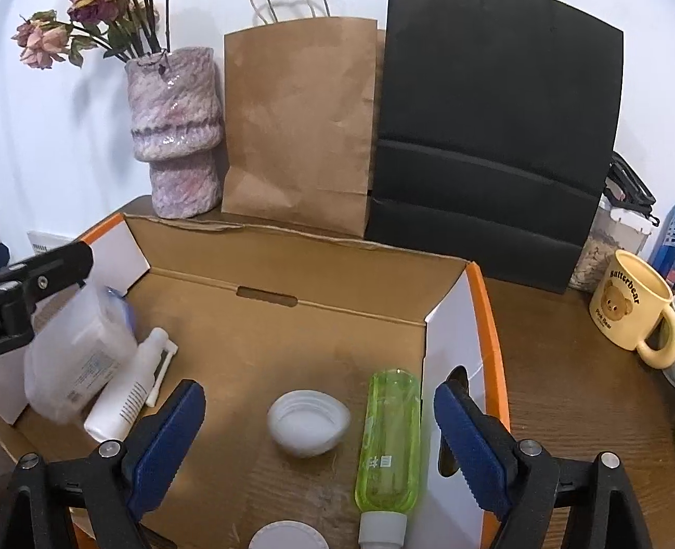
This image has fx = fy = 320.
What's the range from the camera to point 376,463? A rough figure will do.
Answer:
0.13 metres
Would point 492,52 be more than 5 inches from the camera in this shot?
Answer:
yes
